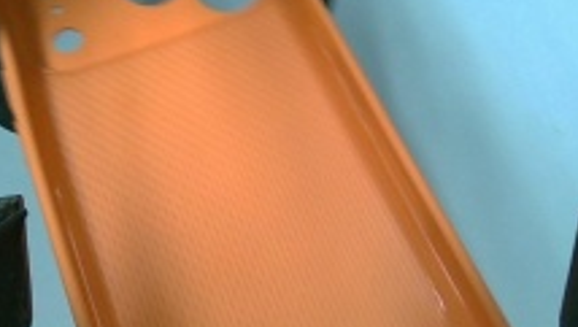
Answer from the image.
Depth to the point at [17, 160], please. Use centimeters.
21.0 centimeters.
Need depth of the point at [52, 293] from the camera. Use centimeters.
18.9 centimeters.
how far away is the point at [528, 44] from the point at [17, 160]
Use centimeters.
20.0 centimeters.
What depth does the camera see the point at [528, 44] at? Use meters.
0.237 meters.
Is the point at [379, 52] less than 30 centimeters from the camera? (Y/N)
Y.
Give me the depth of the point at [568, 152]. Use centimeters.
21.7 centimeters.
